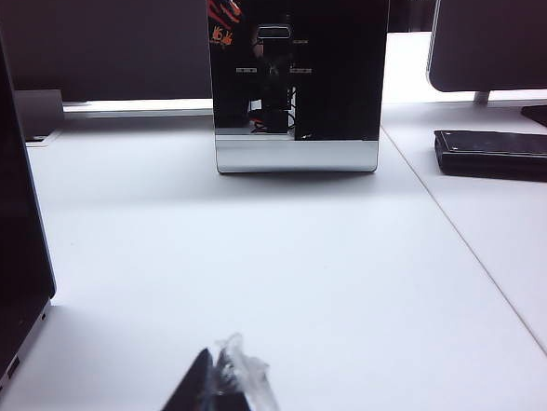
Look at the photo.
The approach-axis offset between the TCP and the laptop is 161 mm.
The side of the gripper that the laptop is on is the left.
